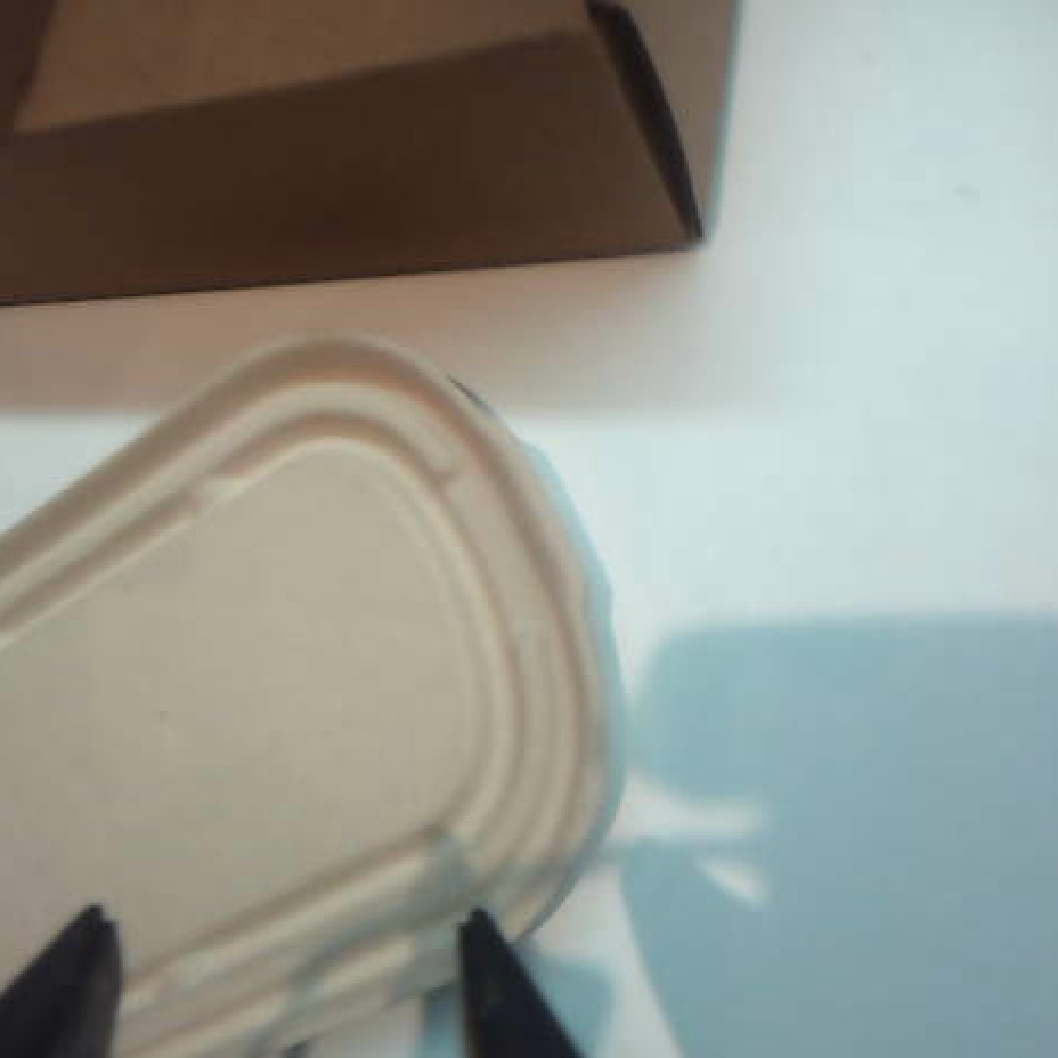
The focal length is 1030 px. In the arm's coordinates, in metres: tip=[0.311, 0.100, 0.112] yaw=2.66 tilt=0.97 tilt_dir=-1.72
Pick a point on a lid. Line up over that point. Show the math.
Lid: at (265, 696)
Where the gripper would land: (574, 939)
Offset right in the picture ≈ -0.061 m
Offset up in the picture ≈ 0.044 m
Picture right, in the arm's axes = (cos(yaw), sin(yaw)) = (cos(2.66), sin(2.66)) = (-0.886, 0.463)
Picture up, in the arm's axes = (-sin(yaw), cos(yaw)) = (-0.463, -0.886)
Move = offset right * picture right + offset up * picture up = -0.061 * (-0.886, 0.463) + 0.044 * (-0.463, -0.886) = (0.034, -0.067) m
New position = tip + move = (0.311, 0.100) + (0.034, -0.067) = (0.345, 0.033) m
Distance to move = sqrt(0.034^2 + (-0.067)^2) = 0.075 m
Lined up already (within 0.02 m)? 0.075 >= 0.02, so no
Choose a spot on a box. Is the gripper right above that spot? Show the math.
Box: at (17, 149)
Where the gripper would land: (574, 939)
Offset right in the picture ≈ -0.084 m
Offset up in the picture ≈ 0.139 m
Picture right, in the arm's axes = (cos(yaw), sin(yaw)) = (cos(2.66), sin(2.66)) = (-0.886, 0.463)
Picture up, in the arm's axes = (-sin(yaw), cos(yaw)) = (-0.463, -0.886)
Move = offset right * picture right + offset up * picture up = -0.084 * (-0.886, 0.463) + 0.139 * (-0.463, -0.886) = (0.010, -0.162) m
New position = tip + move = (0.311, 0.100) + (0.010, -0.162) = (0.321, -0.062) m
Distance to move = sqrt(0.010^2 + (-0.162)^2) = 0.162 m
Lined up (within 0.02 m)? 0.162 >= 0.02, so no
